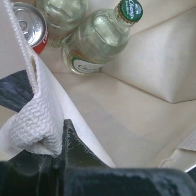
tool tip to the white woven handle webbing at pixel (x=35, y=130), distance please
Use inches. Roughly is fine. Reply in plain English.
Something like 2 in.
